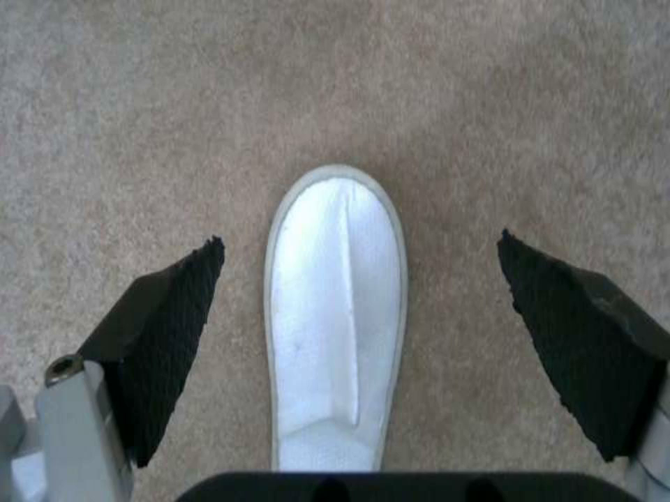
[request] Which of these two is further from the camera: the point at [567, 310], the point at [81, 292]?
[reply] the point at [81, 292]
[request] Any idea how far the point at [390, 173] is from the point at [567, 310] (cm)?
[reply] approximately 19.5 cm
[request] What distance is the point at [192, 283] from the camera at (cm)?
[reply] approximately 10.2 cm
